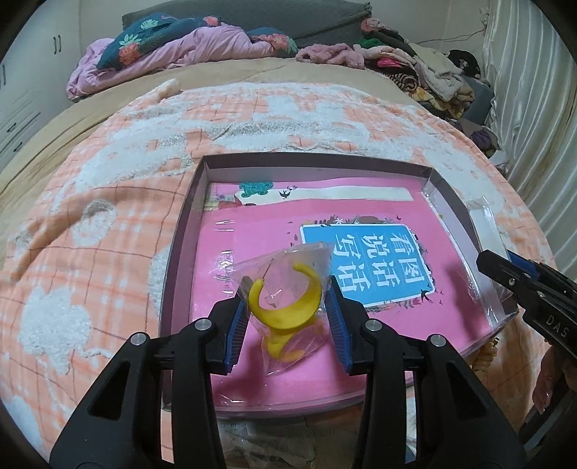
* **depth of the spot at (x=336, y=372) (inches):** 5.1
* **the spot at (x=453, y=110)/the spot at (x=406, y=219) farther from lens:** spot at (x=453, y=110)
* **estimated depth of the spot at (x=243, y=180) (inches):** 9.5
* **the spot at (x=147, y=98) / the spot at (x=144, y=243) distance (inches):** 19.6
